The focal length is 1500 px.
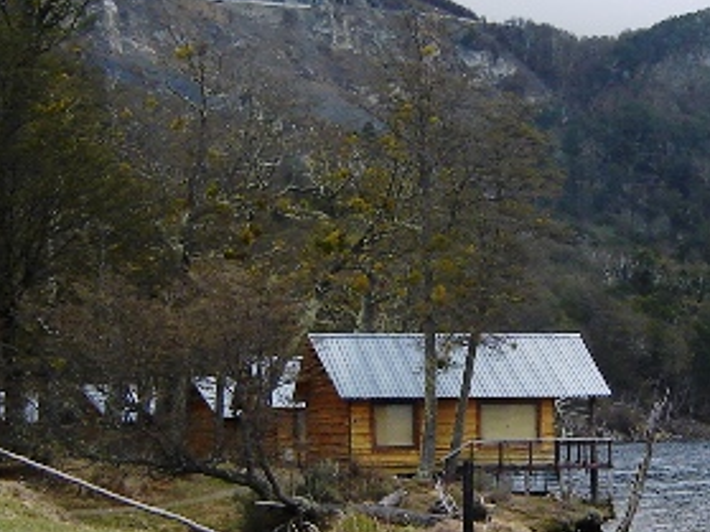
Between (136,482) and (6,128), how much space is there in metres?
9.56

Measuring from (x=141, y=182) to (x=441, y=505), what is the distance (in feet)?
40.5

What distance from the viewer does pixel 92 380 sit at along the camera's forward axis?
35.3 metres

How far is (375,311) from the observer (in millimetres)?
58265

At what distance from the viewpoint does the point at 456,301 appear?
1938 inches

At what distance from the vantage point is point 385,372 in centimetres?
5511

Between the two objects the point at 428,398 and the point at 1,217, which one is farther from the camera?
the point at 428,398

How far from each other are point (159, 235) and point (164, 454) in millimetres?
10105

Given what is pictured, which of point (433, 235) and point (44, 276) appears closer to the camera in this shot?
point (44, 276)

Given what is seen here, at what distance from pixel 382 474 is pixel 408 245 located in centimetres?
743

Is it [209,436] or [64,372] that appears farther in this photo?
[209,436]

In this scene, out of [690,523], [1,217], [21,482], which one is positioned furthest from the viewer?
[690,523]

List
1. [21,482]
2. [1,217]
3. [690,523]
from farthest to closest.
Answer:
1. [690,523]
2. [1,217]
3. [21,482]

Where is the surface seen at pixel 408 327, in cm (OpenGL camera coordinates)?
(210, -240, -5884)

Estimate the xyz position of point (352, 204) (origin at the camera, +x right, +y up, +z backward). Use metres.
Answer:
(-0.06, 1.89, -47.10)

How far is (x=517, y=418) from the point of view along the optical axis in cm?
5735

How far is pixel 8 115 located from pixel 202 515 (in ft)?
39.3

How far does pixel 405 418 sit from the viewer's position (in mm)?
55512

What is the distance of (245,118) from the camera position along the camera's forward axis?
157 ft

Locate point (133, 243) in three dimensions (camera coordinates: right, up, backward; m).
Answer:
(-5.92, 0.59, -41.17)

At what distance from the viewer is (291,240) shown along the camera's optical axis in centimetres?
4692

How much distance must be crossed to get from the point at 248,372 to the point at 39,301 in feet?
21.8

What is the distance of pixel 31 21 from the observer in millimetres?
39467
